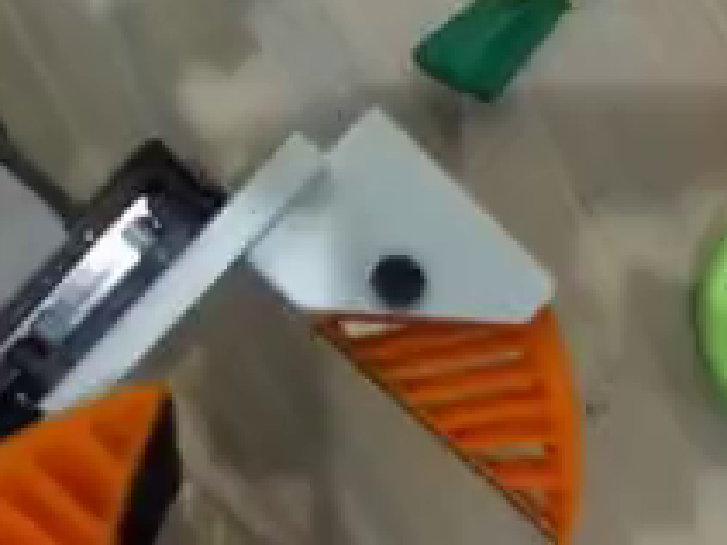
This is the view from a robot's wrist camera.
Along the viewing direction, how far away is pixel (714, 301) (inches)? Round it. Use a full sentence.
The distance from the camera to pixel (714, 301) is 16 in.
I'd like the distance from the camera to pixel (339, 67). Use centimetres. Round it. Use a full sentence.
The range from the camera to pixel (339, 67) is 42 cm.
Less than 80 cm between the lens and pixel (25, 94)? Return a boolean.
True
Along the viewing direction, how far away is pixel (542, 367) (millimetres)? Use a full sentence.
Looking through the camera, pixel (542, 367) is about 262 mm away.
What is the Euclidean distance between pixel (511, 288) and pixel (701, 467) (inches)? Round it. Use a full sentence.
The direct distance between pixel (511, 288) and pixel (701, 467) works out to 8 in.
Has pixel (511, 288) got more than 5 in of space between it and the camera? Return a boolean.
True
